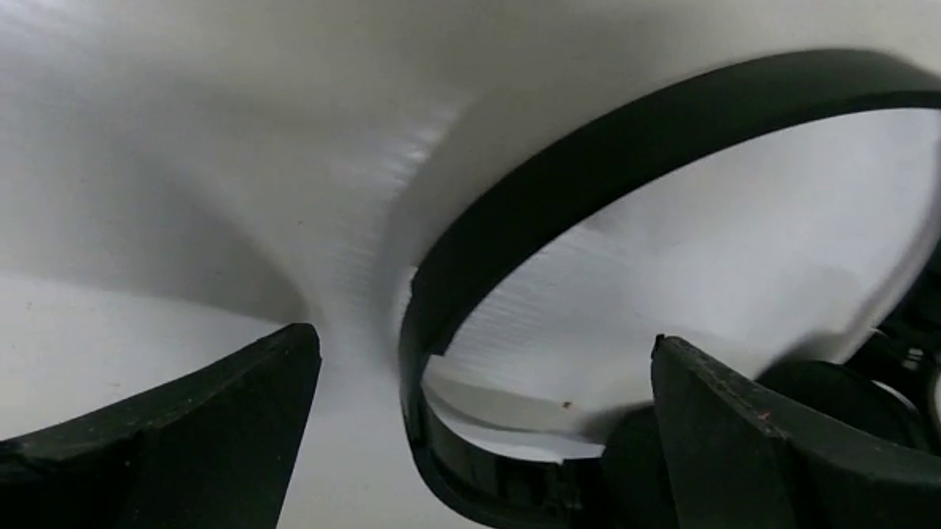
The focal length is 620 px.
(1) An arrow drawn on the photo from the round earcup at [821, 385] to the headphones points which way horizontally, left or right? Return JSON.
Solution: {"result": "left"}
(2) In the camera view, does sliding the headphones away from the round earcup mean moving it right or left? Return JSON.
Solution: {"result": "left"}
